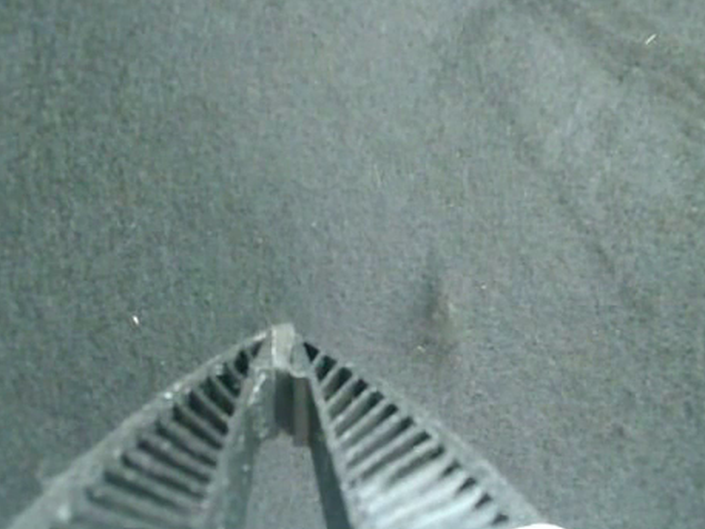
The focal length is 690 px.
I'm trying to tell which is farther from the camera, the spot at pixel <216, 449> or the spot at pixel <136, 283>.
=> spot at pixel <136, 283>
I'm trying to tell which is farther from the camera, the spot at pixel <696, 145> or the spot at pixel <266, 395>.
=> spot at pixel <696, 145>
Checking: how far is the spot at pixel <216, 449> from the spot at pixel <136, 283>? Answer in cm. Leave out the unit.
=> 6.3
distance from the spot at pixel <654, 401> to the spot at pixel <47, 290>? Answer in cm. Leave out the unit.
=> 13.3
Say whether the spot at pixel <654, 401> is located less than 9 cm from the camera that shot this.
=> nope
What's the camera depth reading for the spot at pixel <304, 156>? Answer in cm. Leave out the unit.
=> 16.0
